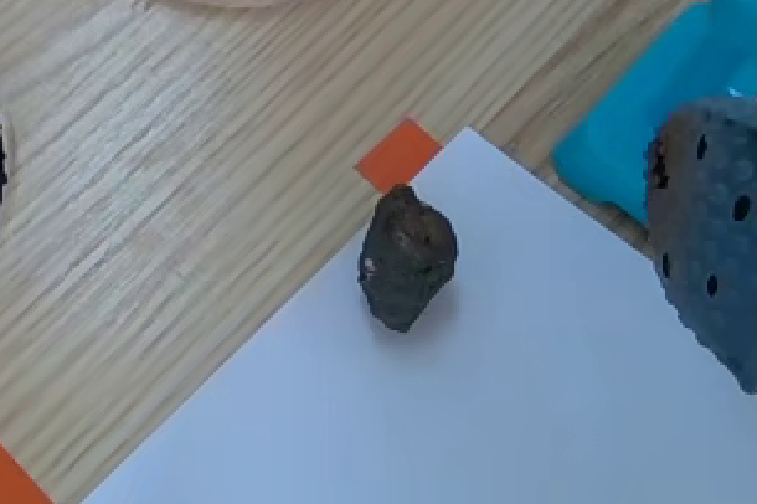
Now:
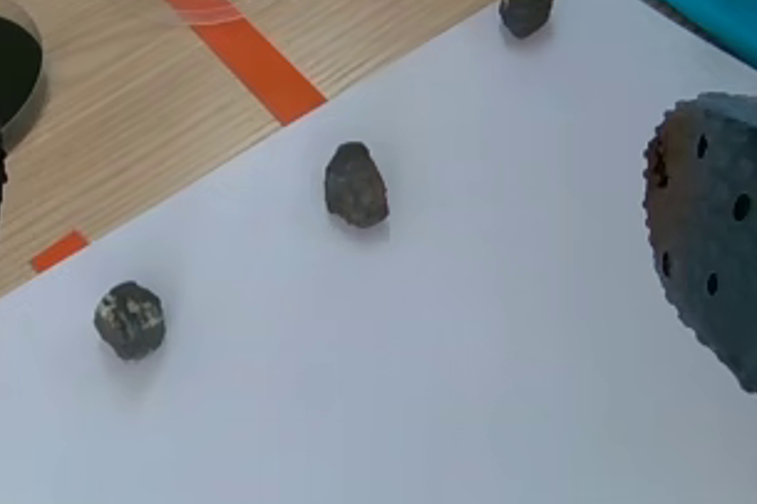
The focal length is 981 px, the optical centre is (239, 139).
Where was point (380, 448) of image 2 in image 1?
out of view
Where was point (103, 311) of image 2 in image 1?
out of view
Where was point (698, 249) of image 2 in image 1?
on the gripper
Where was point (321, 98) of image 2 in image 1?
out of view
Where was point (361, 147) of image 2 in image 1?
out of view
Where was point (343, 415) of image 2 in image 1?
out of view
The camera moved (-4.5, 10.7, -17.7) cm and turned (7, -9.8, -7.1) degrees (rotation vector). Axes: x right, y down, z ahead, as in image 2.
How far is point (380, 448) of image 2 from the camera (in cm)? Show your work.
Same point in image 1: out of view, so can't triangulate
Depth: about 28.2 cm
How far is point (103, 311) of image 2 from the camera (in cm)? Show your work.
Same point in image 1: out of view, so can't triangulate
Depth: about 29.2 cm
